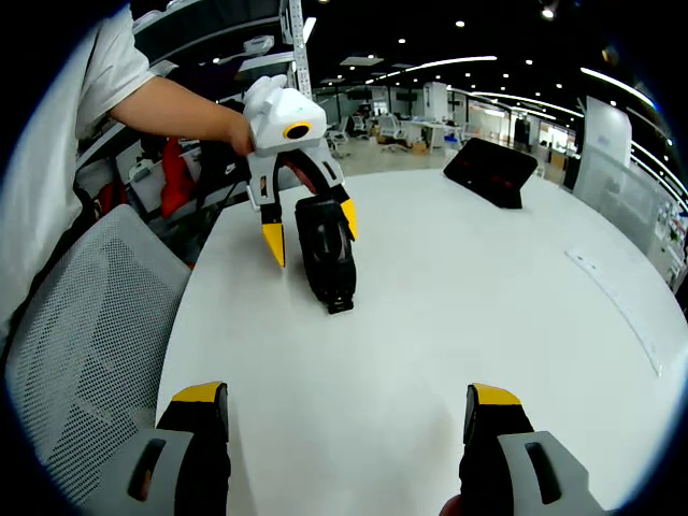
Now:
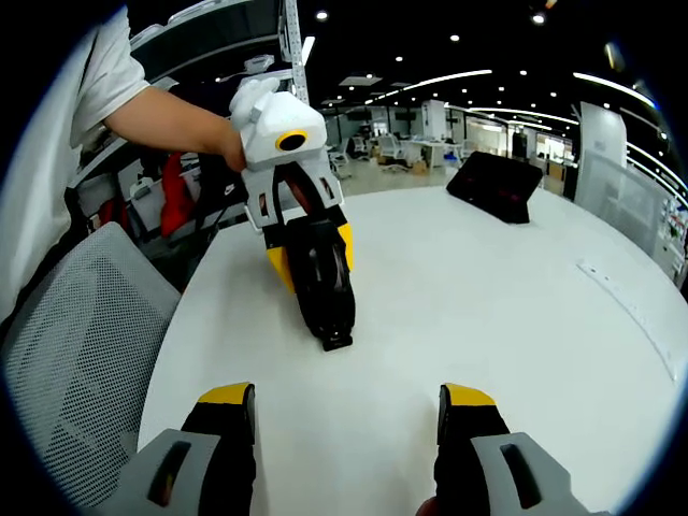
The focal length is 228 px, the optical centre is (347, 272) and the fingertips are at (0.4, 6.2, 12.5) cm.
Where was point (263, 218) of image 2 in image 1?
[262, 198]
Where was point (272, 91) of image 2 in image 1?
[281, 87]
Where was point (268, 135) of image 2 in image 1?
[277, 126]
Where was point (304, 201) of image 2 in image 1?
[309, 182]
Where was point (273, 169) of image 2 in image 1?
[276, 154]
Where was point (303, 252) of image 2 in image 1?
[311, 227]
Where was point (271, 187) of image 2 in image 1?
[272, 170]
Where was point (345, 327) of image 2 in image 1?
[347, 294]
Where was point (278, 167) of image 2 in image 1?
[282, 153]
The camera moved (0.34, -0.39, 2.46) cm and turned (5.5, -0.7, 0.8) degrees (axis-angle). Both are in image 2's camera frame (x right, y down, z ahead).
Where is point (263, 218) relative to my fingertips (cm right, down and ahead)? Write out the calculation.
Same point in image 1: (262, 198)
Lens distortion: small
With the camera's turn undone = (262, 198) rotated by (-5.5, 0.7, -0.8) degrees = (266, 223)
Shift in y = 223 - 218 = 5 px, too small to triangulate
Estimated depth ≈ 20.4 cm
Right of the camera ≈ -8.0 cm
Down from the camera ≈ -5.2 cm
From the fingertips = (right, down, depth) - fingertips = (-8.0, -5.2, 20.4) - (0.4, 6.2, 12.5) = (-8.4, -11.4, 7.9) cm
Between the fingers? no
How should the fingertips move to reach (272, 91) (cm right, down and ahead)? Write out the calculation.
Same point in image 1: (281, 87)
Lens distortion: too large to triangulate
Estimated depth ≈ 14.2 cm
Right of the camera ≈ -6.4 cm
Down from the camera ≈ -15.6 cm
From the fingertips = (right, down, depth) - fingertips = (-6.4, -15.6, 14.2) - (0.4, 6.2, 12.5) = (-6.8, -21.8, 1.7) cm
Between the fingers? no
